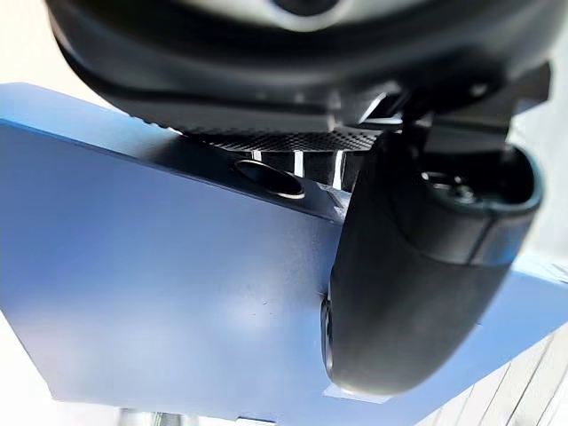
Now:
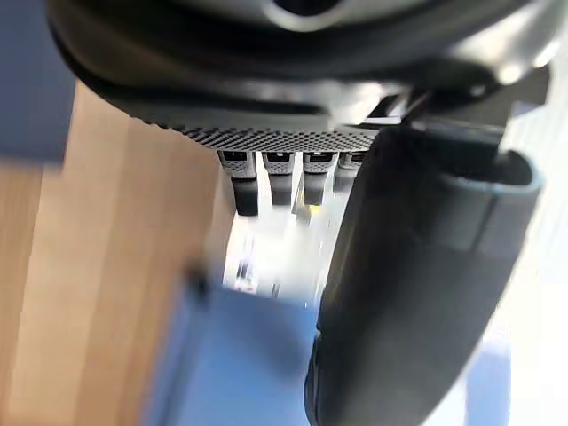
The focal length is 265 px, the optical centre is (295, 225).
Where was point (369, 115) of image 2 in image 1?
on the gripper
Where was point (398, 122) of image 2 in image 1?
on the gripper
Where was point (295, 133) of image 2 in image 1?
on the gripper
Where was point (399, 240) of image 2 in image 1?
on the gripper
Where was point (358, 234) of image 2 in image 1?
on the gripper
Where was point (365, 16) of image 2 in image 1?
on the gripper
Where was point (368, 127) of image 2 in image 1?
on the gripper
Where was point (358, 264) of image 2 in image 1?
on the gripper
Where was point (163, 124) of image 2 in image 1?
on the gripper
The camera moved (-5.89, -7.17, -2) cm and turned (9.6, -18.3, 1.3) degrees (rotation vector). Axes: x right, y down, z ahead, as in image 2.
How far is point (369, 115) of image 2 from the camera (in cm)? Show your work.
Match in image 1: it moves with the camera, so can't triangulate
Depth by eye ≈ 5.8 cm
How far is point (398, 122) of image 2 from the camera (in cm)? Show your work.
Match in image 1: it moves with the camera, so can't triangulate
Depth by eye ≈ 5.9 cm
